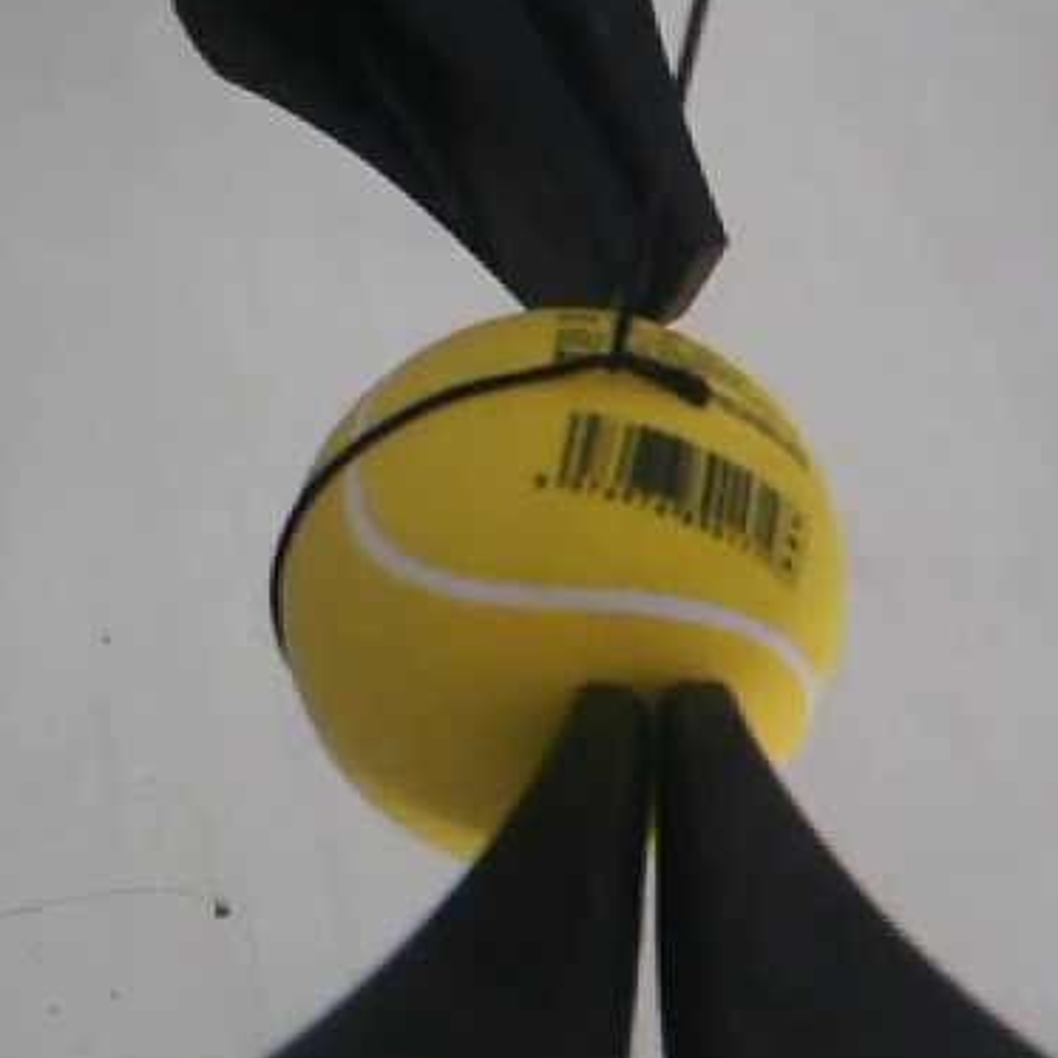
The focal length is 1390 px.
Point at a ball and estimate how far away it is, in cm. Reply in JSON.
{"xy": [543, 537], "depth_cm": 11.4}
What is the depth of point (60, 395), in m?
0.423
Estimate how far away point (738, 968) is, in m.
0.075
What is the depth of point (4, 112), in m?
0.499
